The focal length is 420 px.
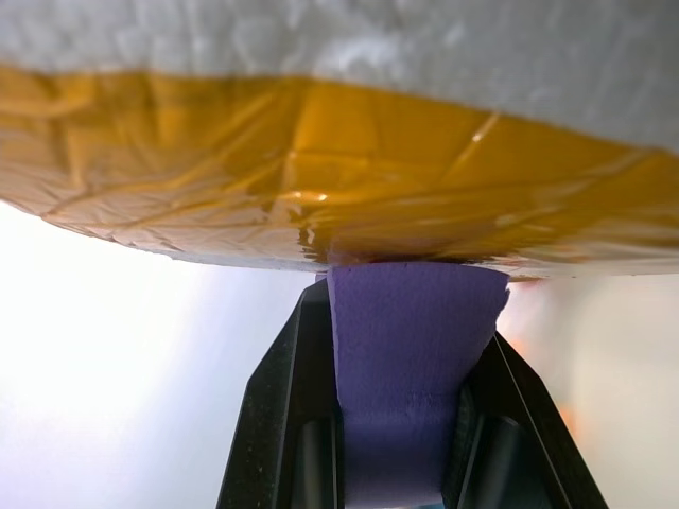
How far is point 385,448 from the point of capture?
0.067 meters

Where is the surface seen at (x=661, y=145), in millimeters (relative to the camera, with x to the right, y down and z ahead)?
(31, -11, 40)

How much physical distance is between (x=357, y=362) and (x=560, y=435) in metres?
0.031

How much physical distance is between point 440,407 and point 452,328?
0.56 inches

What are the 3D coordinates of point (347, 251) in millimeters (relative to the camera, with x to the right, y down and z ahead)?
(1, -1, 64)

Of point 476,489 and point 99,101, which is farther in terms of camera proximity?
point 476,489

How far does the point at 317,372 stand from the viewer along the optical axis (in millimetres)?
66

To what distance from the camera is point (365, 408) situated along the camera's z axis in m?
0.065

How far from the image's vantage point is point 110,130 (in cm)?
4.4

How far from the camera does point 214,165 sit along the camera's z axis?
4.9 cm

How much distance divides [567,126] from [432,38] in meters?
0.016

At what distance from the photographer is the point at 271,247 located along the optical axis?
0.068 m

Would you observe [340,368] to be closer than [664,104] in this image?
No

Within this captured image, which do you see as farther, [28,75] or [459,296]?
[459,296]

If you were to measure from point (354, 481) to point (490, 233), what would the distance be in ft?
0.153

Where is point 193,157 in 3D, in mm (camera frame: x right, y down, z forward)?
(-16, -11, 47)

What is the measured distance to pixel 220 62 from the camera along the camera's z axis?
0.037 m

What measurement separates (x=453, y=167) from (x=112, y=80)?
3.5 cm

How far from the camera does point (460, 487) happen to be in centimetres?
6.8

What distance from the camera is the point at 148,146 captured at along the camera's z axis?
0.046 meters
